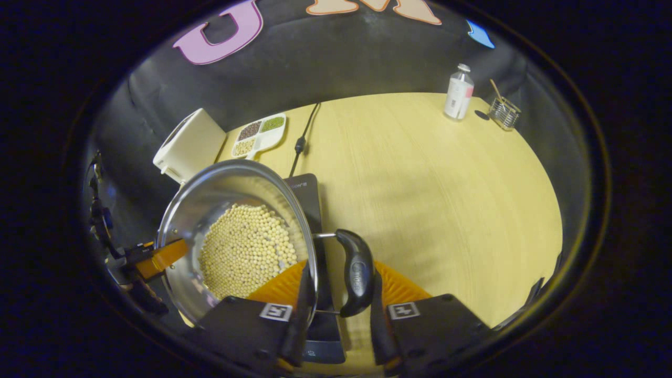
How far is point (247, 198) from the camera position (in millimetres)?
199

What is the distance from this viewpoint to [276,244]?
0.176m

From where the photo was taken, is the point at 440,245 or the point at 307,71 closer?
the point at 440,245

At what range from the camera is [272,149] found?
370 millimetres

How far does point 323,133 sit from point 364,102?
183 millimetres

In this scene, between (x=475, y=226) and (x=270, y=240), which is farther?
(x=475, y=226)

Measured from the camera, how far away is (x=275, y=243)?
0.581 ft

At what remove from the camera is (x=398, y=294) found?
7.9 cm

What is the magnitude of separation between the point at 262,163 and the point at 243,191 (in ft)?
0.606

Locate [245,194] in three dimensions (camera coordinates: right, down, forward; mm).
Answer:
(-117, 2, 195)

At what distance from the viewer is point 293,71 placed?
0.323m

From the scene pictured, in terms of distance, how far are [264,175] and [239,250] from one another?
0.121m

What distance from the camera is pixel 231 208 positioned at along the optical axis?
0.210 metres

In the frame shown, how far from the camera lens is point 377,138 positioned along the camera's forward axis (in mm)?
338

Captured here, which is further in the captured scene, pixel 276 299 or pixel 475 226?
pixel 475 226

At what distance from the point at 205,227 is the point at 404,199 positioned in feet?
1.071

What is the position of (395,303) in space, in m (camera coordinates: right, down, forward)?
(0.033, 0.069, 0.071)
